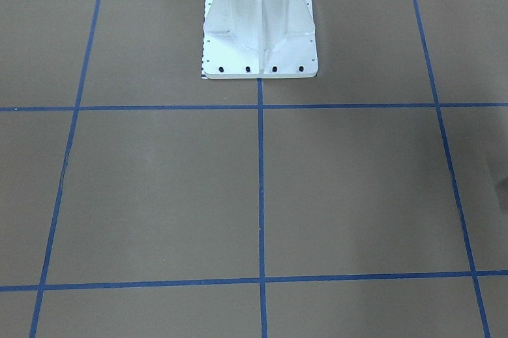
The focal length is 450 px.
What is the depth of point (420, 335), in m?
0.807
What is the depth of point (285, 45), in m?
1.054
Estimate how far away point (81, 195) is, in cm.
88.5
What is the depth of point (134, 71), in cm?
102.0
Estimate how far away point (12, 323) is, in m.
0.783
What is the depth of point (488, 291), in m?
0.845
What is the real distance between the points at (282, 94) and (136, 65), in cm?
33.8
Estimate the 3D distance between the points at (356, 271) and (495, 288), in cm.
26.4
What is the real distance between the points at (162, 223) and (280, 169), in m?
0.259
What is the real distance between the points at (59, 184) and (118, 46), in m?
0.374
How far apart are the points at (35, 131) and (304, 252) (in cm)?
62.0
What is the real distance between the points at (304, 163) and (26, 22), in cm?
75.5
